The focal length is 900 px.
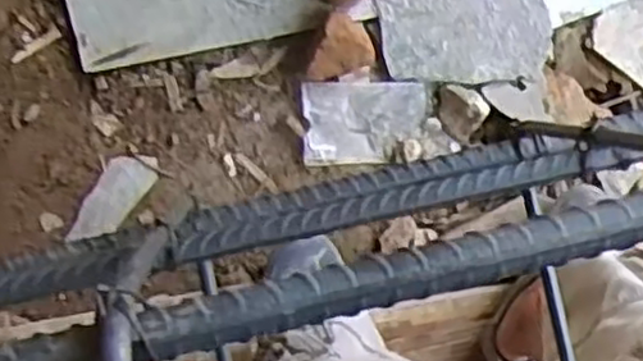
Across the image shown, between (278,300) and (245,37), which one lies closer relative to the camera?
(278,300)

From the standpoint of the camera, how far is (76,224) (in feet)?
4.248

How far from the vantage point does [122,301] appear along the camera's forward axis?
8.44 inches

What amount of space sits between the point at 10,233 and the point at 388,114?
0.548m

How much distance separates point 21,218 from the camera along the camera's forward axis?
1278 mm

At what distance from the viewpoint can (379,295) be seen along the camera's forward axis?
219 millimetres

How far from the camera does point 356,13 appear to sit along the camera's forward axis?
125.6 cm

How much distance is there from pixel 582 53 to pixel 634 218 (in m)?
1.087

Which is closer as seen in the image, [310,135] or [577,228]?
[577,228]

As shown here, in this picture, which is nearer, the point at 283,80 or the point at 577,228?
the point at 577,228

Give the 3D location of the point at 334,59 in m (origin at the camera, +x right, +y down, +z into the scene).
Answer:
(0.019, -0.168, 1.243)

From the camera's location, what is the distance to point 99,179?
4.256 feet

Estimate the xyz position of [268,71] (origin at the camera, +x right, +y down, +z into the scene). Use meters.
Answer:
(-0.075, -0.156, 1.288)

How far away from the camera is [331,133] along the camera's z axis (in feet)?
4.229

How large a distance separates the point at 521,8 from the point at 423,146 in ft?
0.788

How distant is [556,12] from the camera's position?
1.236 m

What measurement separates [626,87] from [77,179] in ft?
2.597

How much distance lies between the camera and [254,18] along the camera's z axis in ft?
4.162

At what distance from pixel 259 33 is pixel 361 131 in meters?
0.199

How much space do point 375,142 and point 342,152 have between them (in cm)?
5.0

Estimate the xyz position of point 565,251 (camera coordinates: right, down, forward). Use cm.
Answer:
(6.1, 1.8, 22.1)
